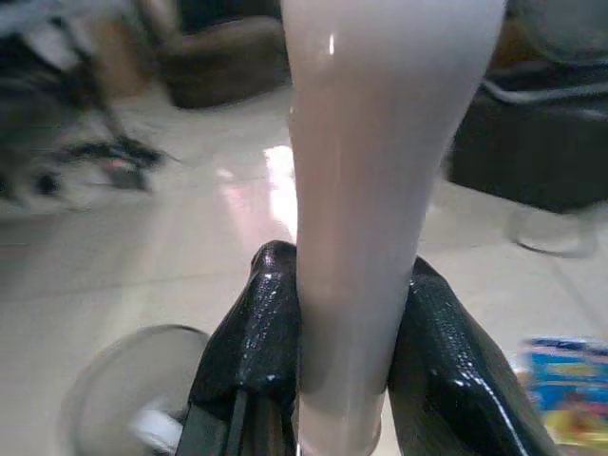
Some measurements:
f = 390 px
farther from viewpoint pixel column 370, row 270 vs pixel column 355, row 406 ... pixel column 355, row 406
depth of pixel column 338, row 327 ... 68 millimetres
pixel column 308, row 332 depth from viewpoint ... 71 millimetres
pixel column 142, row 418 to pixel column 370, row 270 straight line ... 734 millimetres
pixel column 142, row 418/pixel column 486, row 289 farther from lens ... pixel column 486, row 289
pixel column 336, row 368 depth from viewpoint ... 74 millimetres
